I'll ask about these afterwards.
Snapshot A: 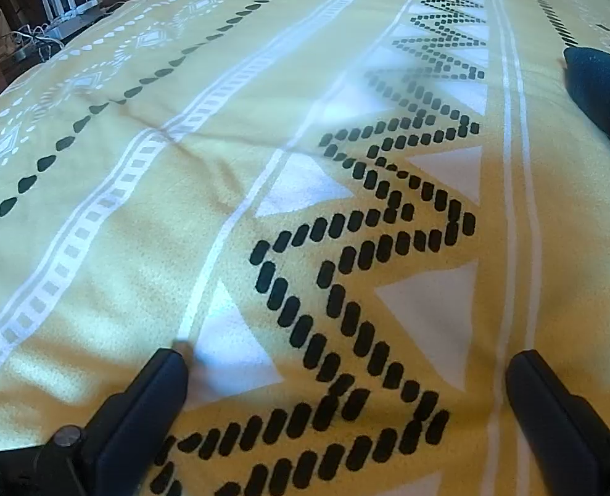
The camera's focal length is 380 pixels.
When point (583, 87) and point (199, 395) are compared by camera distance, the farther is point (583, 87).
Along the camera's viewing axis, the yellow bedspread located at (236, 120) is 180 mm out.
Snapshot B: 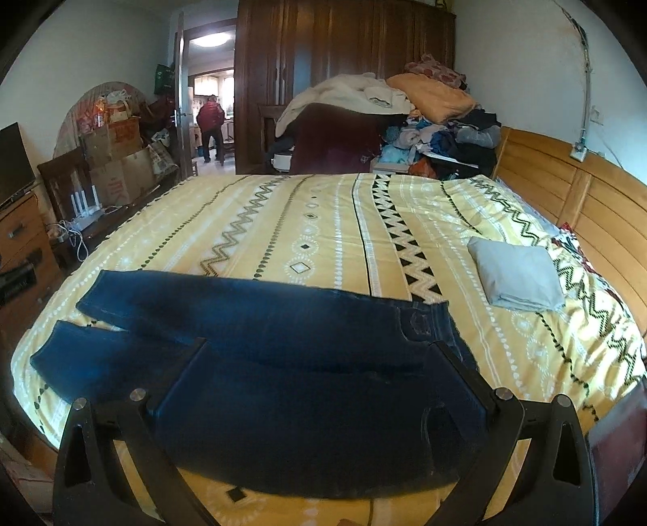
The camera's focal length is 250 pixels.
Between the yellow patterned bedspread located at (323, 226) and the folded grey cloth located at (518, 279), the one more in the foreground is the folded grey cloth.
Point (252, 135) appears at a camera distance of 1751 mm.
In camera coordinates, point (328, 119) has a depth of 1319 mm.
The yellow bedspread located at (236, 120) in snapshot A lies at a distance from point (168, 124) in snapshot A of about 41 mm.
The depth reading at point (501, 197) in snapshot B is 807 mm.
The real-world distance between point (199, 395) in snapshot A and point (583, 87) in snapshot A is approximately 253 mm.
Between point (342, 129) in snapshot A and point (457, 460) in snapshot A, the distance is 139 mm.
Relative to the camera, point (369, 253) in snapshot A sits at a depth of 116 mm.
